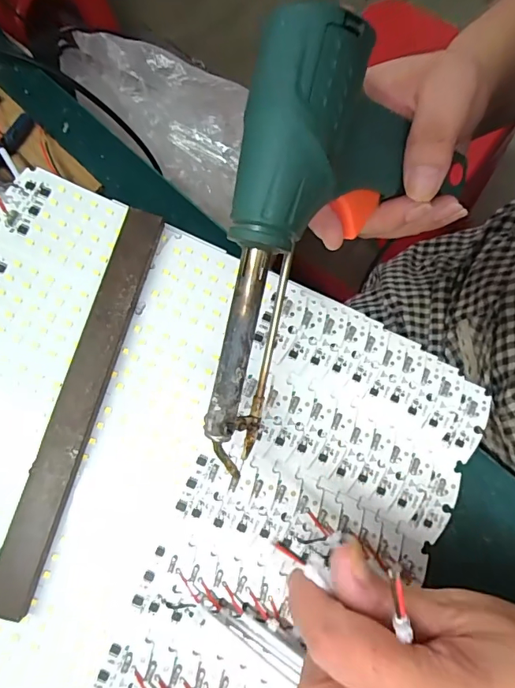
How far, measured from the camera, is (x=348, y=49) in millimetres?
166

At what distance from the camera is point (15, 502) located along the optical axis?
22.7 cm

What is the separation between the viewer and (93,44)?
0.499 meters

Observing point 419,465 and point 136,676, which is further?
point 419,465

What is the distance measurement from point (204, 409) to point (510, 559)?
19.0cm

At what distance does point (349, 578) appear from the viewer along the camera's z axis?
0.166m

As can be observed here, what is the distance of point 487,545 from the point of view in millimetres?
248

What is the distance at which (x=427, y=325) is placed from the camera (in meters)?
0.393

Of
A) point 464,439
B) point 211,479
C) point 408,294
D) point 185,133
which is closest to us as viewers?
point 211,479

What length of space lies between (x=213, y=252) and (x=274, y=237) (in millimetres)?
90

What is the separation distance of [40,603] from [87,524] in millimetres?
43

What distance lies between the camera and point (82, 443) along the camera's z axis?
0.225 metres

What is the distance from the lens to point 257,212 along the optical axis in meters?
0.175

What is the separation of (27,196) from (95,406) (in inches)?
5.01

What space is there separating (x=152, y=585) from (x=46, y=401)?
0.364 ft

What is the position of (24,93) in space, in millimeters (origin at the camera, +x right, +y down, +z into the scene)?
(-172, -184, 336)

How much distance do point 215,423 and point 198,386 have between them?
0.053m

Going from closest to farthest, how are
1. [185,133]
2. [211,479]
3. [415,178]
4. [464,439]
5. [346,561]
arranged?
[346,561]
[415,178]
[211,479]
[464,439]
[185,133]

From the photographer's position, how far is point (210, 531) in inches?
9.11

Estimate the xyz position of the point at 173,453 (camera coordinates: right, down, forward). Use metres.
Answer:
(-0.045, 0.059, 0.236)

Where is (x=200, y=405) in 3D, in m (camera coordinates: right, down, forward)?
(-0.031, 0.034, 0.242)

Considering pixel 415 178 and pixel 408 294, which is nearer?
pixel 415 178

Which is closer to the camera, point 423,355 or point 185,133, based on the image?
point 423,355
